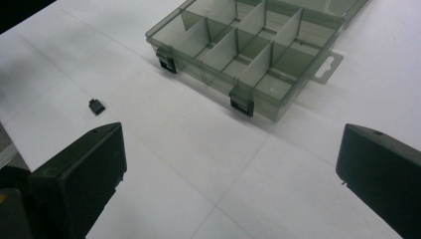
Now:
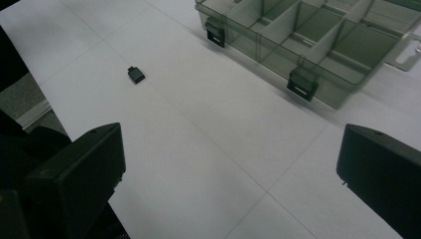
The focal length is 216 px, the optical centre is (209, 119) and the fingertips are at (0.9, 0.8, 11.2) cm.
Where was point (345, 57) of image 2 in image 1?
[281, 73]
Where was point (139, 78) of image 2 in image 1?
[99, 110]
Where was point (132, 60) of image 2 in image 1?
[94, 92]
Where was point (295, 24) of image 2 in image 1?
[237, 47]
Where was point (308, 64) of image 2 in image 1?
[241, 85]
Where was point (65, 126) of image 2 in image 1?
[27, 163]
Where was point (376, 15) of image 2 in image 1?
[307, 33]
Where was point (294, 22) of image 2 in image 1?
[236, 46]
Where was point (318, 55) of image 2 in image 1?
[255, 74]
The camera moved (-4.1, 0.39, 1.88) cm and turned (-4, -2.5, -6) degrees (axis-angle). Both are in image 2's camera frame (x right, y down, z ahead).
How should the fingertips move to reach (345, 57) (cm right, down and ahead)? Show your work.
Match in image 1: (281, 73)
Lens distortion: small
Corrected for the turn = (281, 73) rotated by (4, 2.5, 6) degrees = (298, 65)
Disparity in x = 298 - 345 = -47 px
Pixels from centre = 298 - 209 = 89 px
Depth = (focal length * move right - pixels from centre * move ahead) / disparity = (216 * (-4.1) - 89 * 1.88) / (-47) = (-885.6 - 167.32) / (-47) = -1052.92 / (-47) = 22.4 cm
Right of the camera = (x - centre x) * depth / focal length = (345 - 209) * 22.4 / 216 = 14.1 cm
Down from the camera = (y - centre y) * depth / focal length = (57 - 119) * 22.4 / 216 = -6.4 cm
From the fingertips = (right, down, depth) - fingertips = (14.1, -6.4, 22.4) - (0.9, 0.8, 11.2) = (13.2, -7.2, 11.2) cm
Between the fingers? no
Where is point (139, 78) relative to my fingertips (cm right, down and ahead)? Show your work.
Match in image 1: (99, 110)
Lens distortion: small
Corrected for the turn = (99, 110) rotated by (4, 2.5, 6) degrees = (112, 84)
Disparity in x = 112 - 139 = -27 px
Pixels from centre = 112 - 209 = -97 px
Depth = (focal length * move right - pixels from centre * move ahead) / disparity = (216 * (-4.1) - (-97) * 1.88) / (-27) = (-885.6 - (-182.36)) / (-27) = -703.24 / (-27) = 26.0 cm
Right of the camera = (x - centre x) * depth / focal length = (139 - 209) * 26.0 / 216 = -8.4 cm
Down from the camera = (y - centre y) * depth / focal length = (78 - 119) * 26.0 / 216 = -4.9 cm
From the fingertips = (right, down, depth) - fingertips = (-8.4, -4.9, 26.0) - (0.9, 0.8, 11.2) = (-9.3, -5.7, 14.8) cm
Between the fingers? no
